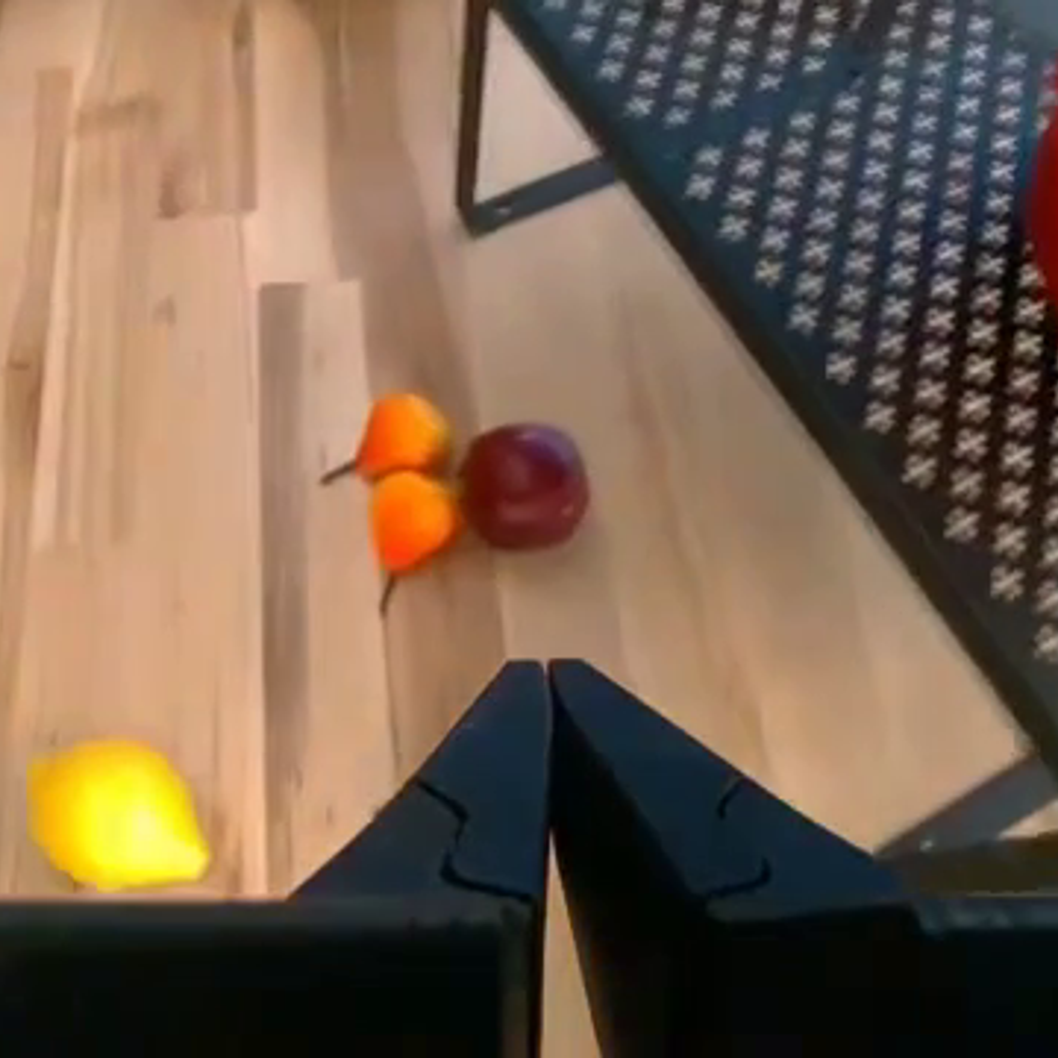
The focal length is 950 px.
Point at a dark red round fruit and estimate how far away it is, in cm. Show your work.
Location: (524, 471)
Endpoints: (462, 486), (586, 486)
Apparent span = 586 − 462 = 124 px
True span ≈ 4.4 cm
Distance from the camera = focal length × true span ÷ apparent span = 950 × 4.4 ÷ 124 = 33.7 cm
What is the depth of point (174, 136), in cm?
43.9
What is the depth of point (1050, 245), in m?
0.23
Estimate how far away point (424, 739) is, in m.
0.34
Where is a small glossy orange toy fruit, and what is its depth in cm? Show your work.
Location: (407, 427)
Endpoints: (384, 398), (384, 474)
Apparent span = 474 − 398 = 76 px
True span ≈ 2.9 cm
Distance from the camera = focal length × true span ÷ apparent span = 950 × 2.9 ÷ 76 = 36.2 cm
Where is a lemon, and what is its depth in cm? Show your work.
Location: (113, 806)
Endpoints: (30, 824), (191, 806)
Apparent span = √((191 − 30)² + (824 − 806)²) = 162 px
True span ≈ 4.9 cm
Distance from the camera = focal length × true span ÷ apparent span = 950 × 4.9 ÷ 162 = 28.7 cm
